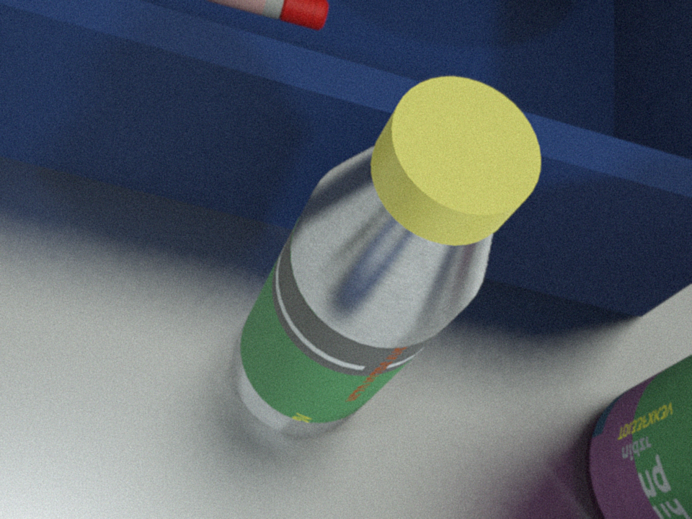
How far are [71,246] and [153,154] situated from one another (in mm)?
38

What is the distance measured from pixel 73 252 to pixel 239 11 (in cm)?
11.0

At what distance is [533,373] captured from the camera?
1.049 feet

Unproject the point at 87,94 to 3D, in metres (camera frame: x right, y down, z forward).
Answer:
(-0.070, -0.045, 0.264)

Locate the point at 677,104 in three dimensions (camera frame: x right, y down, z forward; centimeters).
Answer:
(11.2, -5.2, 32.6)

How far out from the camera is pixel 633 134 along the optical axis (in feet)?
1.157

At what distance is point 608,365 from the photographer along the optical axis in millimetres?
329

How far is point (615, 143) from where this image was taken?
0.888ft

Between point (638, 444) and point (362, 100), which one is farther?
point (638, 444)

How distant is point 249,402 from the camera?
284 mm

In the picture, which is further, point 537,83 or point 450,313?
point 537,83

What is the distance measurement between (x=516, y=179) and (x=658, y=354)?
0.589ft

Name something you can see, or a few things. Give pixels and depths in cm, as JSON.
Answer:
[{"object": "bottle", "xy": [384, 255], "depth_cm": 19.5}]

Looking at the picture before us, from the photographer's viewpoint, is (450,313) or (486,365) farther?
(486,365)

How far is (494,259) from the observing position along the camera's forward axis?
31.8 cm

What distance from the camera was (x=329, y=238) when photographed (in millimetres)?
203

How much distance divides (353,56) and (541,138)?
0.352ft

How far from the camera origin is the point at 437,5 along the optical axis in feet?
1.219
